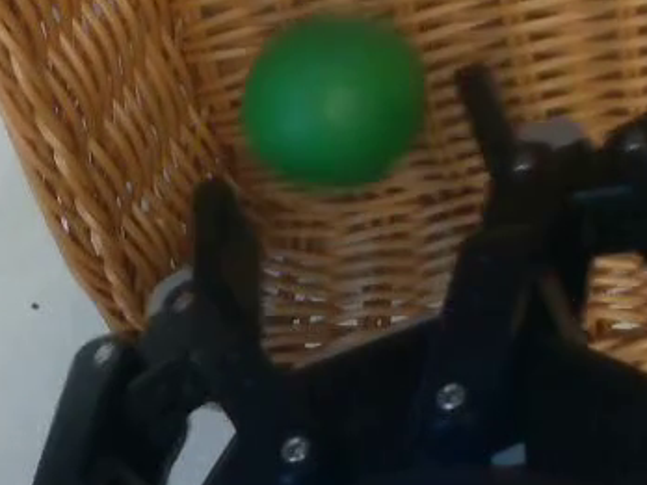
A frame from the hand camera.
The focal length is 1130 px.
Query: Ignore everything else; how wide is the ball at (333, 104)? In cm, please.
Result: 4
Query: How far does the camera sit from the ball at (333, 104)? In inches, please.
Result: 10
